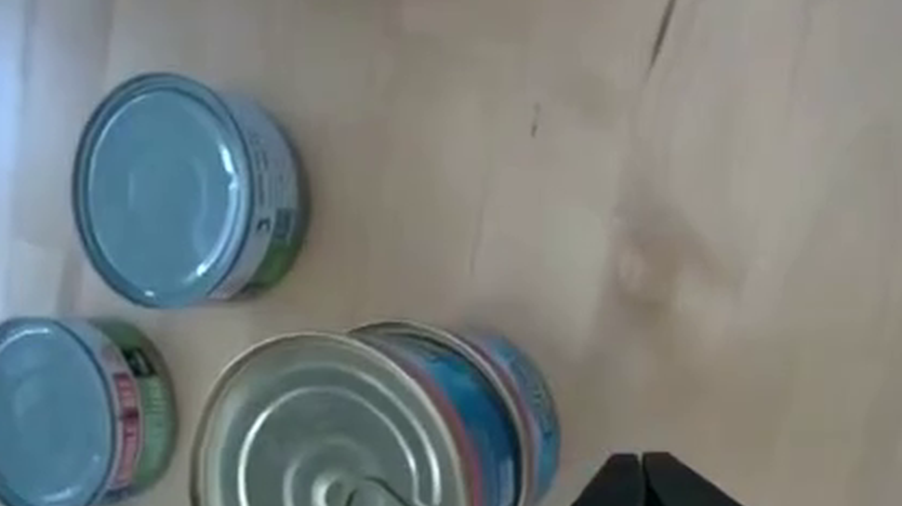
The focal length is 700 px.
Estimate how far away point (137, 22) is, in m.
0.282
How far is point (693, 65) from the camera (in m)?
0.217
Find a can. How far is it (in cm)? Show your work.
Pixel: (184, 176)
Edge pixels: (74, 190), (299, 190)
Span in the image = 299 - 74 = 225 px
Actual span ≈ 8.3 cm
Distance from the camera = focal length · actual span / span in the image = 700 · 8.3 / 225 = 25.8 cm
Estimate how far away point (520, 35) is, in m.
0.234
